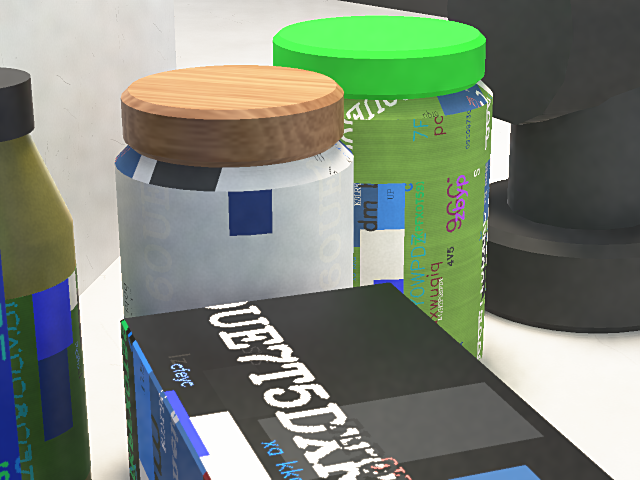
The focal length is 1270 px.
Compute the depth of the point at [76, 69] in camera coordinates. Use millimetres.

495 millimetres.

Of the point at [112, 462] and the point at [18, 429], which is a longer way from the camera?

The point at [112, 462].

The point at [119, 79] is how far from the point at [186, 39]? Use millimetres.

517 millimetres.

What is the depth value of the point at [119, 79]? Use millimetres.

544 millimetres.

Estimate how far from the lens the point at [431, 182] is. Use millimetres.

394 millimetres.

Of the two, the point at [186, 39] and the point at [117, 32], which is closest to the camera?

The point at [117, 32].

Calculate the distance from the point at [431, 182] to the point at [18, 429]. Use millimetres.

147 millimetres.

